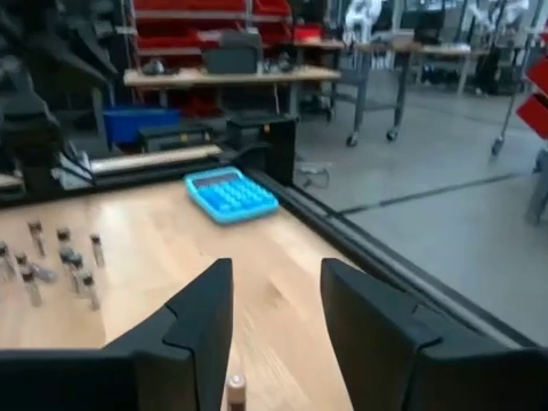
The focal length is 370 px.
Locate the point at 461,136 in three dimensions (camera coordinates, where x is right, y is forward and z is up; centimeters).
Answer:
(204.8, 423.2, 75.8)

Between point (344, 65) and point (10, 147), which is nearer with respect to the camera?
point (10, 147)

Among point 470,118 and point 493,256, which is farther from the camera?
point 470,118

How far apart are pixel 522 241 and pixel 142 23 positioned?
128.75 inches

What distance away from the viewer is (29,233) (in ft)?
1.656

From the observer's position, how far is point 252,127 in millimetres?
2420

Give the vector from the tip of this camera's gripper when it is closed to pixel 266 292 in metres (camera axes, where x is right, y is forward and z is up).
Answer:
(-0.011, 0.308, -0.079)

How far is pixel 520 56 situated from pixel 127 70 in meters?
5.503

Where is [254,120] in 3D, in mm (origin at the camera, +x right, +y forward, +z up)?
(-140, 2498, 573)

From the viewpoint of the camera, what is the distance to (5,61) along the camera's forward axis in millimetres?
359

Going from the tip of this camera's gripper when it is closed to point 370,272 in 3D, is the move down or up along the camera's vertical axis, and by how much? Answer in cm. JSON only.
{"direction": "down", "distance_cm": 6.2}

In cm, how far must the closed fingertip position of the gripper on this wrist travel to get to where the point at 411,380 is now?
5.3

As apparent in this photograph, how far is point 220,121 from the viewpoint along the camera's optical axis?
2.932 m

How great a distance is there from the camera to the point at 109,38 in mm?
464

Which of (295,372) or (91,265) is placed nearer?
(295,372)

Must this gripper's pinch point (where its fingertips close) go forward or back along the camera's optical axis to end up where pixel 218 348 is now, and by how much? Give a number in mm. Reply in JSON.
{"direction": "back", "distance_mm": 34}

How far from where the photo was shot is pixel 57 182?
603 millimetres

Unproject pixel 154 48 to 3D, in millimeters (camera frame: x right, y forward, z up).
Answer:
(-1051, 3169, 1379)

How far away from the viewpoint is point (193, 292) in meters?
0.078

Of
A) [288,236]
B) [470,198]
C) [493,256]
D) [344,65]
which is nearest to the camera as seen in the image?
[288,236]

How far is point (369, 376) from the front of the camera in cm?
7.6

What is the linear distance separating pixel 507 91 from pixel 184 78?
5153 millimetres

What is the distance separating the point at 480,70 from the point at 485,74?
117mm

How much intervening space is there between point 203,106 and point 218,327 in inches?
134.12

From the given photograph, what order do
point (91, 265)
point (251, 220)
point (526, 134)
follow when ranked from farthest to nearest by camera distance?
point (526, 134) > point (251, 220) > point (91, 265)

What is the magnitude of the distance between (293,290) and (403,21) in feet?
18.308

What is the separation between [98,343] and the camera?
0.336 metres
